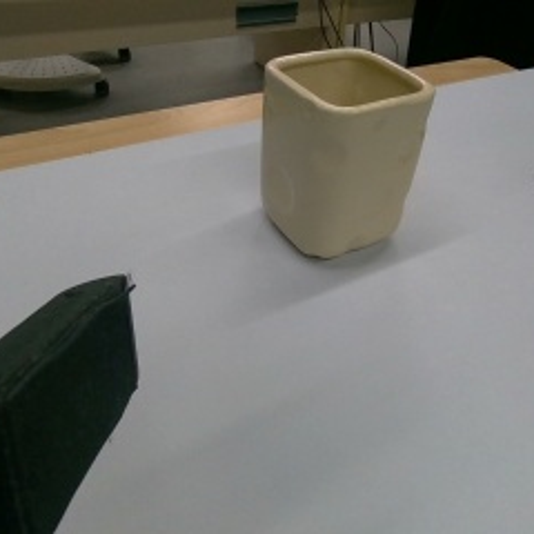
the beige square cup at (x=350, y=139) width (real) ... 9.6 centimetres
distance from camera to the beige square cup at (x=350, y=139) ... 25.6 centimetres
